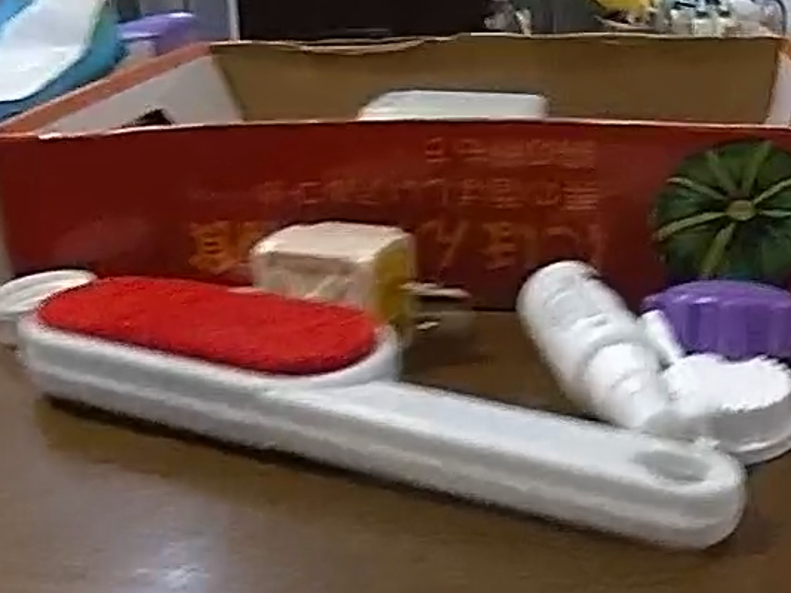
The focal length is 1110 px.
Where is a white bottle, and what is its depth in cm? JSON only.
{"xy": [593, 343], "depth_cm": 30.6}
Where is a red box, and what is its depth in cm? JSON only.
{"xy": [674, 162], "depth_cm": 35.6}
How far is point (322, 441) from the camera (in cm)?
28.4
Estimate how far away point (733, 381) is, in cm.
29.2
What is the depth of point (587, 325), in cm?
31.4
